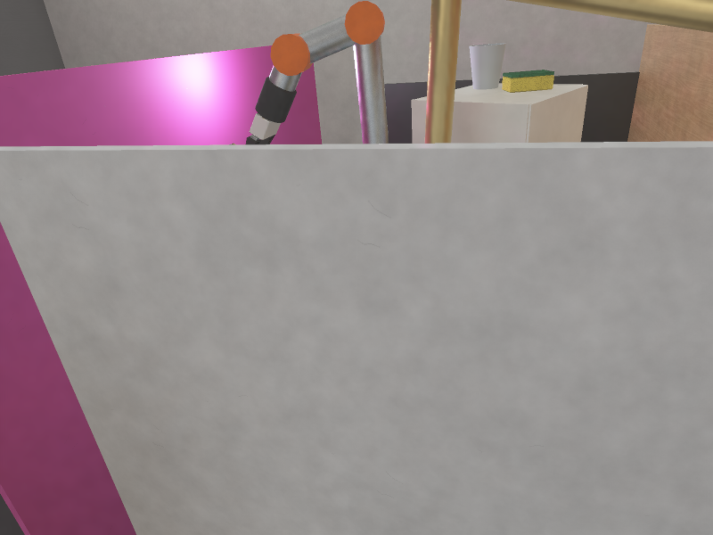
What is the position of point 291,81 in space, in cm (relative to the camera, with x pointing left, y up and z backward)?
(14.2, 40.8, -104.0)

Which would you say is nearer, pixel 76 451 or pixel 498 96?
pixel 498 96

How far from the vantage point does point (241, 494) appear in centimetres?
72.8

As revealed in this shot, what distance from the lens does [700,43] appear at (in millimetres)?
1297

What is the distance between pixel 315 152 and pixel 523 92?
65.7cm

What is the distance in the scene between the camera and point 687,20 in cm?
54.4

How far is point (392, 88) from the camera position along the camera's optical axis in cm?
223.1

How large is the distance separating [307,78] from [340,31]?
1344mm

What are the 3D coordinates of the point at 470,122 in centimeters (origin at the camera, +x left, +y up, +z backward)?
(-21.1, 26.8, -87.9)

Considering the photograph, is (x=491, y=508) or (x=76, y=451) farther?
(x=76, y=451)

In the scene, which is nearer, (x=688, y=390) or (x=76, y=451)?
(x=688, y=390)

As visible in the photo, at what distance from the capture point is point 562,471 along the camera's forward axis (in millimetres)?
521

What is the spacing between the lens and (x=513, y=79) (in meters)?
0.924

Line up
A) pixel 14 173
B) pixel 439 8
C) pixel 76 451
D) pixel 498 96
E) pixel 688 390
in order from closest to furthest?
1. pixel 688 390
2. pixel 14 173
3. pixel 439 8
4. pixel 498 96
5. pixel 76 451

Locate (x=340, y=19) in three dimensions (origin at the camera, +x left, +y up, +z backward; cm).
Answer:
(3.5, 52.1, -99.6)

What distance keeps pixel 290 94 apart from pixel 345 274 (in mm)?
699

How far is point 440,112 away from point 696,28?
0.348 metres

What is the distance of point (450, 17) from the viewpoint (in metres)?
0.719

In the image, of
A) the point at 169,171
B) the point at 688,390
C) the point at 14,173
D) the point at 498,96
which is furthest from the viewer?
the point at 498,96

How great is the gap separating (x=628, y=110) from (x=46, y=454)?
2.322 m

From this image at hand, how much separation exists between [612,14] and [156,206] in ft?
1.965

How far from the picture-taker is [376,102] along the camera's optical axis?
1.059 meters

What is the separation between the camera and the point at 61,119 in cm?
104.7
